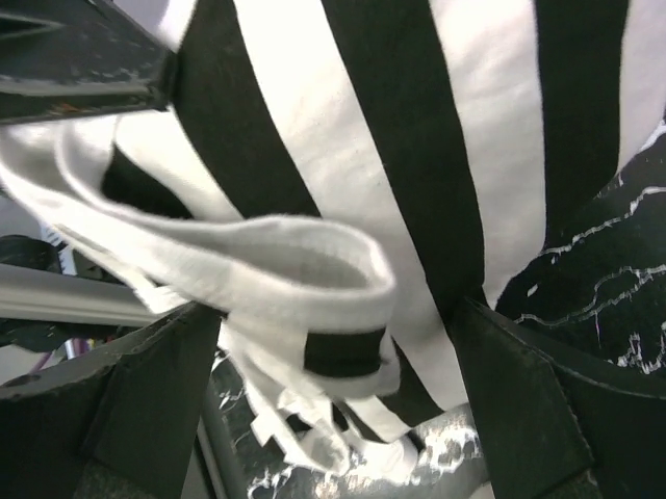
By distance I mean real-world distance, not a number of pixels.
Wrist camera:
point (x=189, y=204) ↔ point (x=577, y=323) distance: 11 inches
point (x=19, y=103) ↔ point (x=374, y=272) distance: 4 inches
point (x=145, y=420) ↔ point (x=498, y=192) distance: 4 inches
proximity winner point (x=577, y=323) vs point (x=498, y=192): Point (x=498, y=192)
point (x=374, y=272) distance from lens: 4 inches
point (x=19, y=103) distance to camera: 4 inches
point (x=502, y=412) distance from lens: 4 inches
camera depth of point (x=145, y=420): 4 inches
